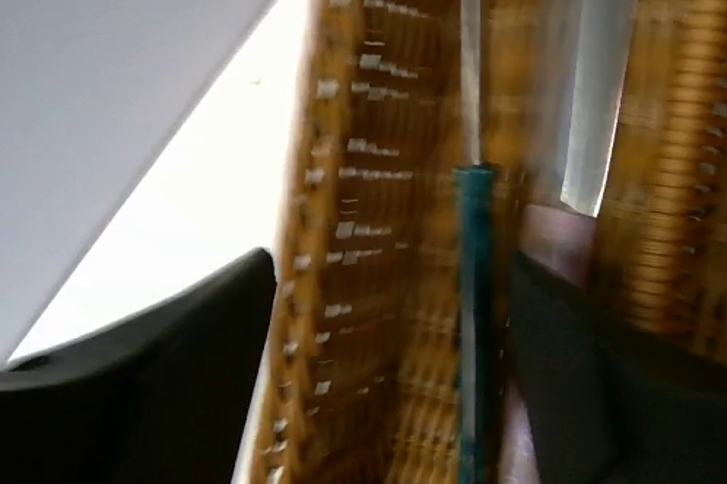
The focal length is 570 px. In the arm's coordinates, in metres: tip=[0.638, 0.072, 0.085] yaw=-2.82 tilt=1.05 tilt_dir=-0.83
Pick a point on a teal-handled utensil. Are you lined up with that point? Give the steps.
Teal-handled utensil: at (473, 325)
Spot straight below the gripper: (463, 257)
Gap right in the picture ≈ 0.001 m
Gap up in the picture ≈ -0.022 m
Picture right, in the arm's axes = (cos(yaw), sin(yaw)) = (cos(-2.82), sin(-2.82)) = (-0.949, -0.316)
Picture up, in the arm's axes = (-sin(yaw), cos(yaw)) = (0.316, -0.949)
Move = gap right × picture right + gap up × picture up = 0.001 × (-0.949, -0.316) + (-0.022) × (0.316, -0.949) = (-0.008, 0.021) m
New position = tip + move = (0.638, 0.072) + (-0.008, 0.021) = (0.630, 0.093) m
Length of the move = √((-0.008)² + 0.021²) = 0.022 m
Lined up (within 0.02 m)? 0.022 ≥ 0.02, so no
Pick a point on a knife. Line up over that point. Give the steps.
Knife: at (606, 61)
Spot straight below the gripper: (463, 257)
Gap right in the picture ≈ 0.039 m
Gap up in the picture ≈ 0.060 m
Picture right, in the arm's axes = (cos(yaw), sin(yaw)) = (cos(-2.82), sin(-2.82)) = (-0.949, -0.316)
Picture up, in the arm's axes = (-sin(yaw), cos(yaw)) = (0.316, -0.949)
Move = gap right × picture right + gap up × picture up = 0.039 × (-0.949, -0.316) + 0.060 × (0.316, -0.949) = (-0.018, -0.069) m
New position = tip + move = (0.638, 0.072) + (-0.018, -0.069) = (0.620, 0.003) m
Length of the move = √((-0.018)² + (-0.069)²) = 0.071 m
Lined up to begin with (within 0.02 m)? 0.071 ≥ 0.02, so no
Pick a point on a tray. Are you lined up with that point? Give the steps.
Tray: at (372, 134)
Spot straight below the gripper: (463, 257)
Gap right in the picture ≈ -0.024 m
Gap up in the picture ≈ 0.039 m
Picture right, in the arm's axes = (cos(yaw), sin(yaw)) = (cos(-2.82), sin(-2.82)) = (-0.949, -0.316)
Picture up, in the arm's axes = (-sin(yaw), cos(yaw)) = (0.316, -0.949)
Move = gap right × picture right + gap up × picture up = -0.024 × (-0.949, -0.316) + 0.039 × (0.316, -0.949) = (0.035, -0.029) m
New position = tip + move = (0.638, 0.072) + (0.035, -0.029) = (0.673, 0.043) m
Length of the move = √(0.035² + (-0.029)²) = 0.045 m
Lined up (within 0.02 m)? 0.045 ≥ 0.02, so no
